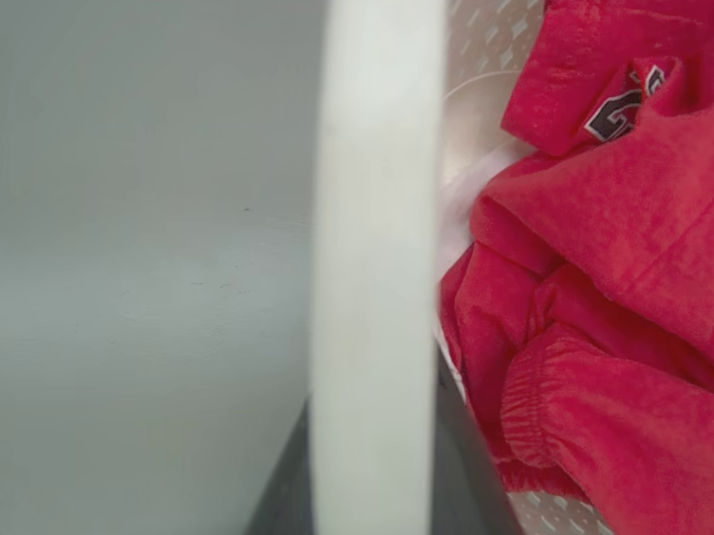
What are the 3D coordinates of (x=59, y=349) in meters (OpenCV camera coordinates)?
(-0.218, 0.061, 0.344)

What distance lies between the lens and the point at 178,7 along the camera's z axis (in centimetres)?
38.8

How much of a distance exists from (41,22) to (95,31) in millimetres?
42

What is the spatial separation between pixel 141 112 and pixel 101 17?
0.084 m

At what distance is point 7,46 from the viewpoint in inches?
14.68

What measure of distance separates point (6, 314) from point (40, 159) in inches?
4.69

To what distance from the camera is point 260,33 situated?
385mm

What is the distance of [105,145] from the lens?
37.0 centimetres

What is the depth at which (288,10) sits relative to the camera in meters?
0.393

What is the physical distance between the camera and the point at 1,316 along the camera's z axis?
0.345 m

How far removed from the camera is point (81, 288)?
1.152 ft

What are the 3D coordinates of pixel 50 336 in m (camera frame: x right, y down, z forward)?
(-0.225, 0.051, 0.346)

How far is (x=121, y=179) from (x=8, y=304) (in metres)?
0.124

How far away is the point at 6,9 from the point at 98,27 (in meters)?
0.072

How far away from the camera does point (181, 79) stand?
0.380 meters

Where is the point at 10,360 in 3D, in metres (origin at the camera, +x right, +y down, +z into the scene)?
(-0.253, 0.069, 0.341)

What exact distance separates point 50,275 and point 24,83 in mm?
151

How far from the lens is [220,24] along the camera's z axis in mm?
388
